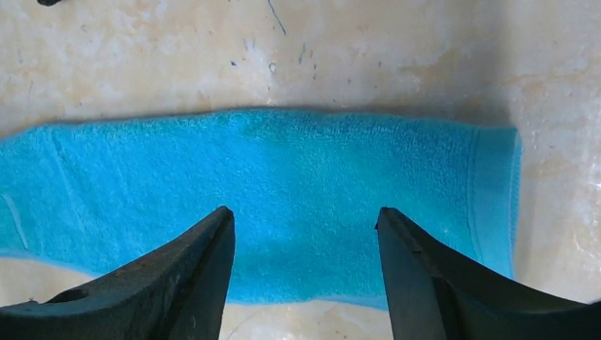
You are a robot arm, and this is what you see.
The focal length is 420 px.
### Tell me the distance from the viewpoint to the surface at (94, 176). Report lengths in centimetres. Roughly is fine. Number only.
31

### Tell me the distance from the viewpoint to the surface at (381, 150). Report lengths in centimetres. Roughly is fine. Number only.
20

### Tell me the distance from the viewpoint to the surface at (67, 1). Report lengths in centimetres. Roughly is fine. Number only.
29

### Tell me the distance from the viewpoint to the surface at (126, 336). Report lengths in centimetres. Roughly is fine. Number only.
6

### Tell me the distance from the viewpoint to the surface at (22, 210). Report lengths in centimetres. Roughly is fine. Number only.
37

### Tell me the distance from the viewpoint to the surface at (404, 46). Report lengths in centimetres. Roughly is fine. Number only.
19

